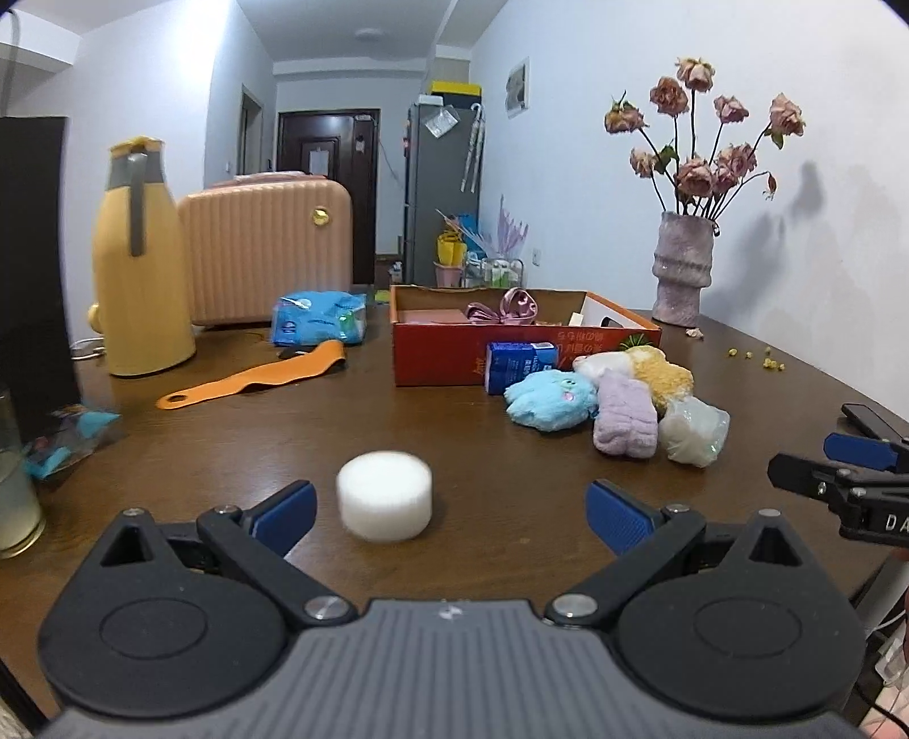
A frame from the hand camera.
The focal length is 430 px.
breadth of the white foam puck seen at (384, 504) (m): 0.057
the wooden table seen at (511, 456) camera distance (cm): 33.6
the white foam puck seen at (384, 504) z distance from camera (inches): 9.1
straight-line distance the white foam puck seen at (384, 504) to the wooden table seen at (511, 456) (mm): 136
